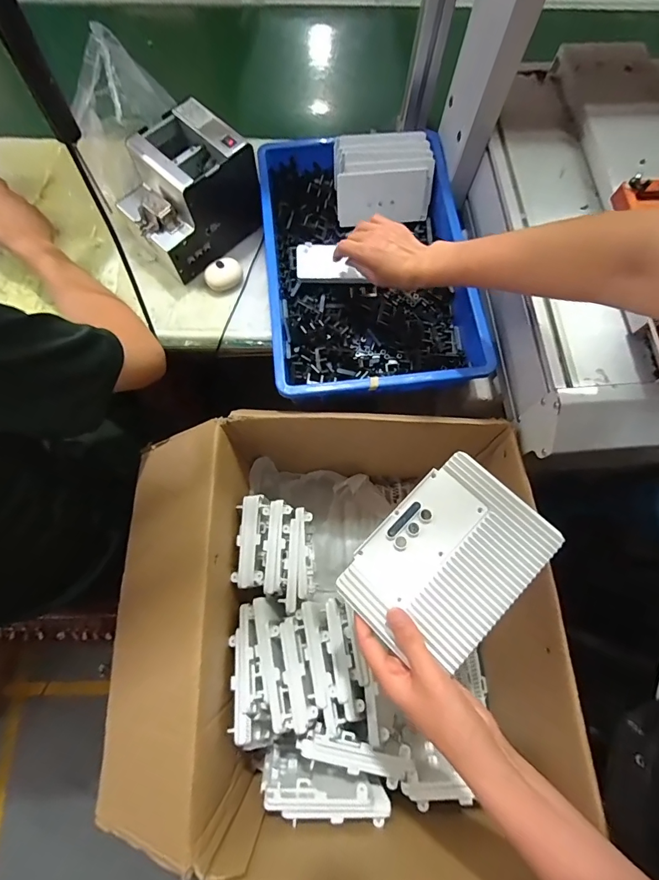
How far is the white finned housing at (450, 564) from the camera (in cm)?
38.2
